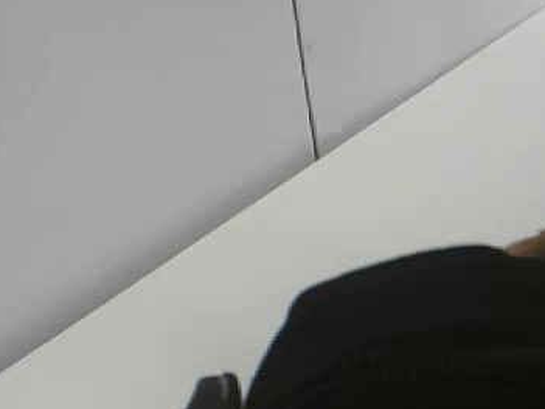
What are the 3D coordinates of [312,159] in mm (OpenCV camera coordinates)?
(32, -35, 606)

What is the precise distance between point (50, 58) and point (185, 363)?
18.7 cm

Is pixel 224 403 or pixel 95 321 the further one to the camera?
pixel 95 321

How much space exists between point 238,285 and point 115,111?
13.1 cm

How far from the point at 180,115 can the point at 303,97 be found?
0.112 metres

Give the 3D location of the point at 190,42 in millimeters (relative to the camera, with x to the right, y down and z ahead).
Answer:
(-52, -102, 486)

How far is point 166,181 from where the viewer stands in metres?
0.510

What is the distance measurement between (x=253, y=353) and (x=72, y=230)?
141 mm

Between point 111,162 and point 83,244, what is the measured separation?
0.183 feet

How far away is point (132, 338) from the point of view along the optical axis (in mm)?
452

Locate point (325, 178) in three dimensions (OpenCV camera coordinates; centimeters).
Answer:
(3.9, -1.9, 56.5)

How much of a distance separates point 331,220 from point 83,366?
190 millimetres

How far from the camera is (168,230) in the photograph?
0.525 meters

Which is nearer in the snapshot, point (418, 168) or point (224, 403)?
point (224, 403)

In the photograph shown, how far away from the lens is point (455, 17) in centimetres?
66.4

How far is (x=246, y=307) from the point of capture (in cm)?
46.0

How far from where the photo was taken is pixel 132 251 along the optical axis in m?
0.510

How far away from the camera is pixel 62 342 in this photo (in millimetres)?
458

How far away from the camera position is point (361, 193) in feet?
1.775

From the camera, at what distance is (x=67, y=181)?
1.501ft

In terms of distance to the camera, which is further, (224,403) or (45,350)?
(45,350)

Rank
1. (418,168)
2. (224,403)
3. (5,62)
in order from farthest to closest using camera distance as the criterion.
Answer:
(418,168)
(5,62)
(224,403)

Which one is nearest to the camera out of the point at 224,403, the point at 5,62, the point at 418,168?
the point at 224,403
